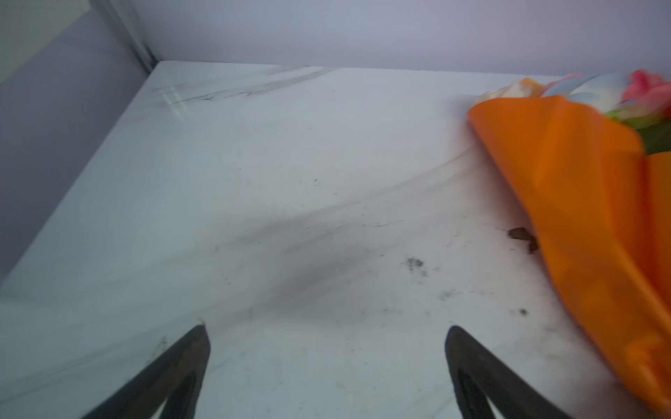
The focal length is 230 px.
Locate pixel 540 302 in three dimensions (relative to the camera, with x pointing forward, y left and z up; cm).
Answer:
(21.6, -19.3, -8.3)

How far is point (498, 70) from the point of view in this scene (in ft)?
1.289

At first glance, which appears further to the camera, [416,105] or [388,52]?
[388,52]

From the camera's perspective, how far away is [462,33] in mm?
359

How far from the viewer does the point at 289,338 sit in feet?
0.679

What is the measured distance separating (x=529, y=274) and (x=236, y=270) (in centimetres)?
28.8

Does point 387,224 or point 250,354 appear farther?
point 387,224

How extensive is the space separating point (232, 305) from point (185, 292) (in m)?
0.049

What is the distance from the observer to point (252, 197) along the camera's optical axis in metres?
0.278

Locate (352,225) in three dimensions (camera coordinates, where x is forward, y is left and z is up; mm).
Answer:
(257, -24, -20)

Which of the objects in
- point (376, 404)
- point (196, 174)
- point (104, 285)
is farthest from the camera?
point (196, 174)

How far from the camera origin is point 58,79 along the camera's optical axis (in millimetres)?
300

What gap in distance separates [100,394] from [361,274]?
0.767 ft

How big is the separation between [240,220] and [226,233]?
0.019 metres

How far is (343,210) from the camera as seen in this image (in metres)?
0.267

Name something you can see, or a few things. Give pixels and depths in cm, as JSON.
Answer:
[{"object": "bouquet", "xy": [588, 203], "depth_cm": 18.3}]

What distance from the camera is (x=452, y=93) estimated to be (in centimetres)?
35.8

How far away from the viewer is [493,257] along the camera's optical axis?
0.237 meters
